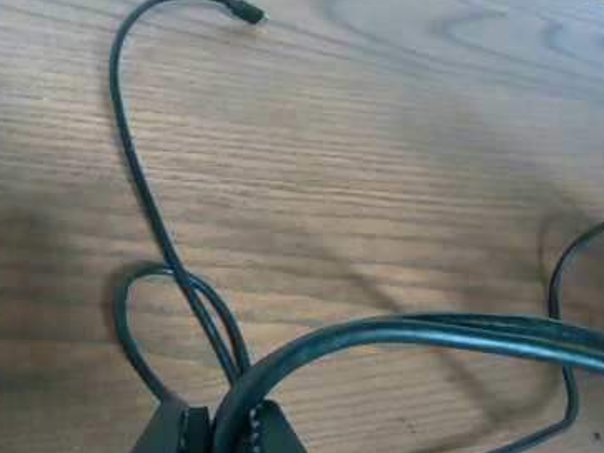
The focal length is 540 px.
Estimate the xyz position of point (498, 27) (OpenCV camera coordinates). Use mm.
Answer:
(164, -169, 493)

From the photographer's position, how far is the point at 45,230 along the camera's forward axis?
0.215 meters

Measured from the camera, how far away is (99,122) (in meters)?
0.255

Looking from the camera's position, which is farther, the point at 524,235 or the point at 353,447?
the point at 524,235

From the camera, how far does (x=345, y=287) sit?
0.276 meters

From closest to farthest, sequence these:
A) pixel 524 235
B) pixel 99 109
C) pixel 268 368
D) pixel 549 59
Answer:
pixel 268 368, pixel 99 109, pixel 524 235, pixel 549 59

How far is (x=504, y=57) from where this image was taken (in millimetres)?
472

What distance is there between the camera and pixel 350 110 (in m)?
0.347

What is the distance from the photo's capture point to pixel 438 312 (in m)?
0.293

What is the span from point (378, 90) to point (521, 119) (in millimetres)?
129

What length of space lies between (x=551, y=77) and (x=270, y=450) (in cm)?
49.1

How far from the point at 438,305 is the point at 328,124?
122 mm

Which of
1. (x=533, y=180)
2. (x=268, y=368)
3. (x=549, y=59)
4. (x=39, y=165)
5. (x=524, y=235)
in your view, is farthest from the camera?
(x=549, y=59)

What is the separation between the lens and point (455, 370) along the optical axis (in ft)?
0.928

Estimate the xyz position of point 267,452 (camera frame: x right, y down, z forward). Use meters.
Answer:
(-0.005, 0.031, 0.072)

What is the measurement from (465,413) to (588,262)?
0.166m

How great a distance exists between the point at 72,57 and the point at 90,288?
12.9 centimetres

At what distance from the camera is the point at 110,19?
292mm

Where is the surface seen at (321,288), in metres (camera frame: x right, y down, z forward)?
(0.009, 0.031, 0.268)

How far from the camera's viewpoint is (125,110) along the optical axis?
0.266 metres

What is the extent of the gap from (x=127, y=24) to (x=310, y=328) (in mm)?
193

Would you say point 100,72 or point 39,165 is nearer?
point 39,165

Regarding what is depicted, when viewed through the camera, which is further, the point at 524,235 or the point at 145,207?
the point at 524,235
